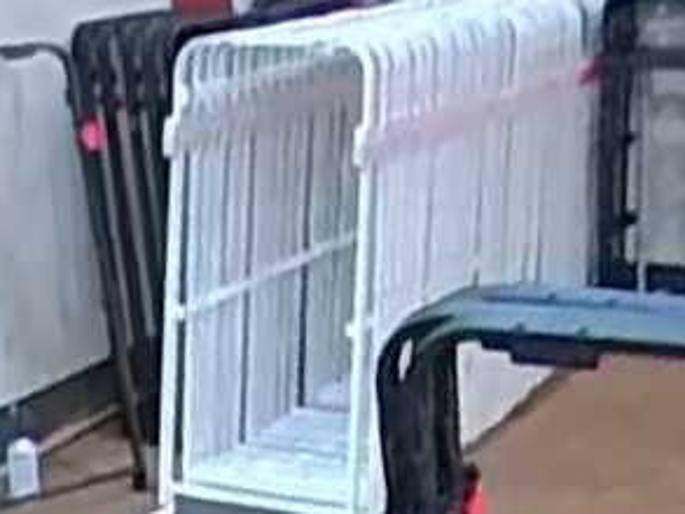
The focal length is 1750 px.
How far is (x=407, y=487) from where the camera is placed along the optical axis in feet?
4.72

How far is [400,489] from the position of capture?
1434 millimetres

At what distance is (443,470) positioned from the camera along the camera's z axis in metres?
1.45

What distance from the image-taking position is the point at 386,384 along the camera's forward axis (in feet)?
4.54

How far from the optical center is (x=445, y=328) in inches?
55.08

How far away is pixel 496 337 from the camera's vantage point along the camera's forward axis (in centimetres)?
137.4

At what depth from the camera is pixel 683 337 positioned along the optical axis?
4.328ft

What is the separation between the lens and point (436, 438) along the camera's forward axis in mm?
1432

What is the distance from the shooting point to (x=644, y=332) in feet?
4.33
